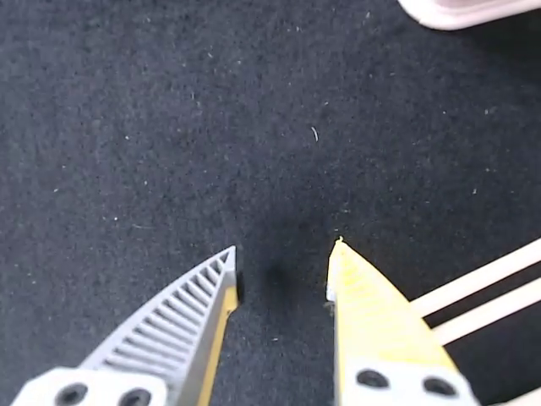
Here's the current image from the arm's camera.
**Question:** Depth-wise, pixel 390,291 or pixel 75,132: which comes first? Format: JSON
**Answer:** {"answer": "pixel 390,291"}

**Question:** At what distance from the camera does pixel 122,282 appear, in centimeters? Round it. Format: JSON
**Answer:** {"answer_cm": 14}

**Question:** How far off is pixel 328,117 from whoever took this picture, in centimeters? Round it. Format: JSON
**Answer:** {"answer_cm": 14}

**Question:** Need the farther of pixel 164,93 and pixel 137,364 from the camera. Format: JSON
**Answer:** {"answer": "pixel 164,93"}

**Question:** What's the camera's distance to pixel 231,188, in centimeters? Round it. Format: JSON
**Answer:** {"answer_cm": 14}

